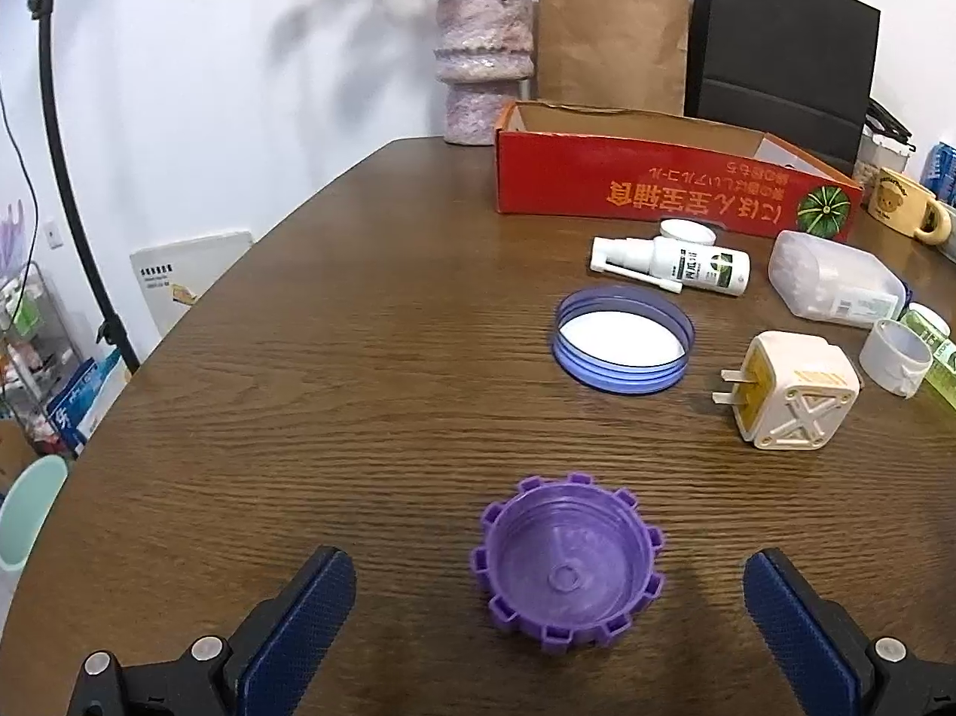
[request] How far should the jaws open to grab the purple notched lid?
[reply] 5.1 centimeters.
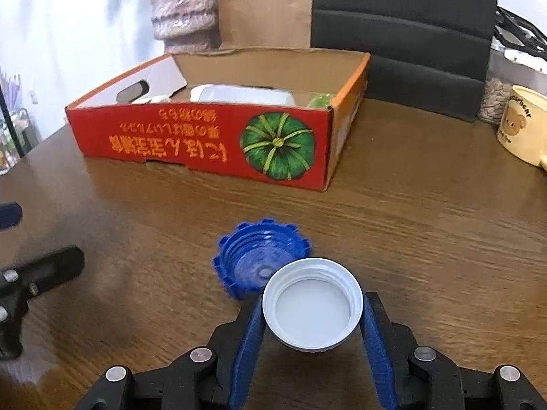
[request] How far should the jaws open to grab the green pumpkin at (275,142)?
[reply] 5.6 centimeters.
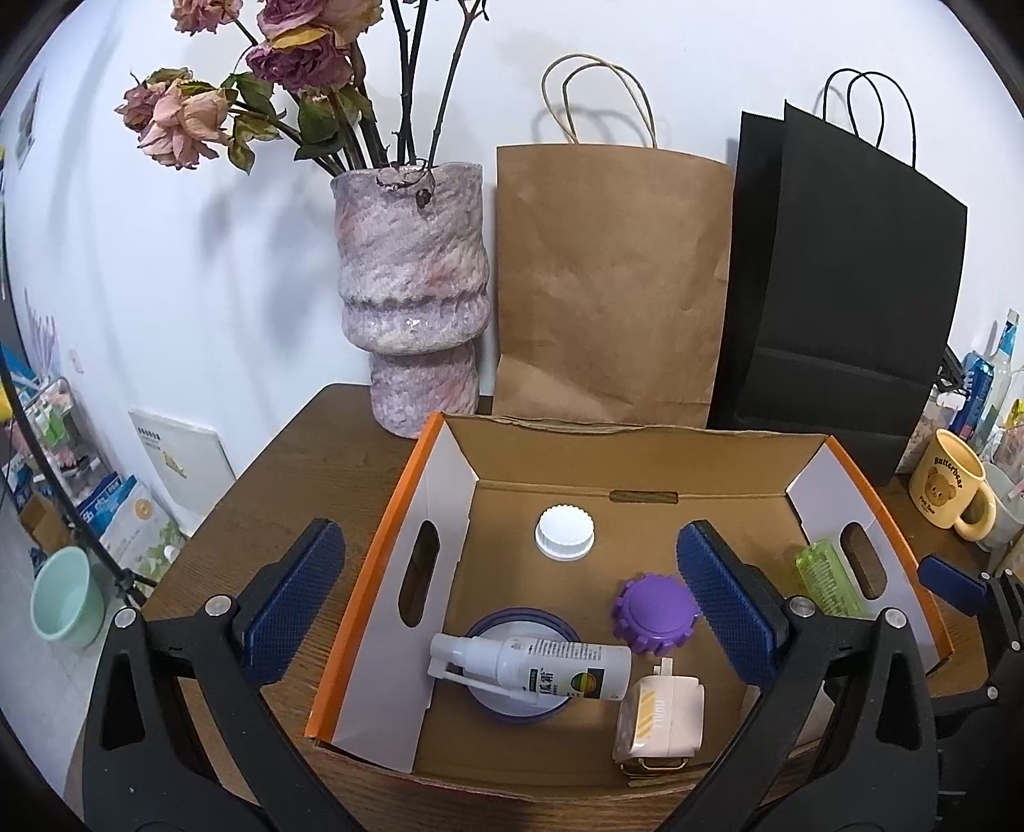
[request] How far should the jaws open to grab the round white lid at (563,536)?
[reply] 3.9 centimeters.
